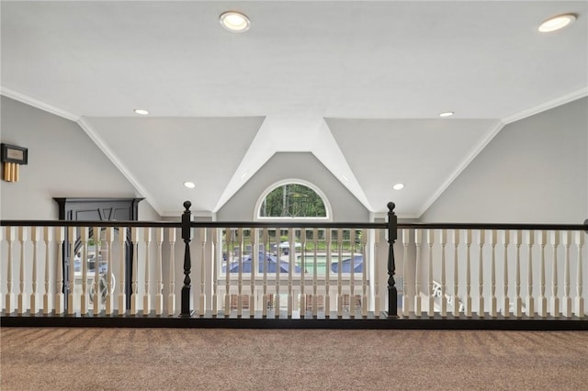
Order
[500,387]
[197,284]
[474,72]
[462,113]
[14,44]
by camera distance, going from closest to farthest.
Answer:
[500,387], [14,44], [474,72], [462,113], [197,284]

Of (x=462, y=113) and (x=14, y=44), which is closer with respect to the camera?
(x=14, y=44)

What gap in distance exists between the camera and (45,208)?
343 centimetres

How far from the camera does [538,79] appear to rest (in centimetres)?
263

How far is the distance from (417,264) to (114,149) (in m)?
4.40

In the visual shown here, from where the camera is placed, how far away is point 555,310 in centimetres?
233

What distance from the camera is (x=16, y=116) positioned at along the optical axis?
3088 millimetres

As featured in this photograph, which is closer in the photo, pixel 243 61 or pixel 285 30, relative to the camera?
pixel 285 30

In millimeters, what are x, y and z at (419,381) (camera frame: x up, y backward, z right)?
(-1036, -1643, 699)

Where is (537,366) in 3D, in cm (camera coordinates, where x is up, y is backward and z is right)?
(-104, -178, 147)

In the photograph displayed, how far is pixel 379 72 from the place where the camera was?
2469 millimetres

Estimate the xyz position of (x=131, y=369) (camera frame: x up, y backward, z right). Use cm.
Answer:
(-102, -173, -95)

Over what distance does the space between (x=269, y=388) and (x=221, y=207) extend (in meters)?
5.42

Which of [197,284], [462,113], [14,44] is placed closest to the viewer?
[14,44]

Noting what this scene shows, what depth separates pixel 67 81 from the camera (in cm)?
272

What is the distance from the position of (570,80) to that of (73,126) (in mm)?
5508

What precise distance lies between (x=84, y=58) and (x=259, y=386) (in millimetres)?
2614

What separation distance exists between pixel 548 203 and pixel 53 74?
5.12 metres

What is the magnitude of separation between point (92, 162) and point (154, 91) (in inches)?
81.4

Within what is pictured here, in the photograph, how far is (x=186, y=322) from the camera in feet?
7.46

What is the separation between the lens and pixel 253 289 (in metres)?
2.35

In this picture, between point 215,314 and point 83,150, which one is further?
point 83,150

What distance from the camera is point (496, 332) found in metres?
2.21
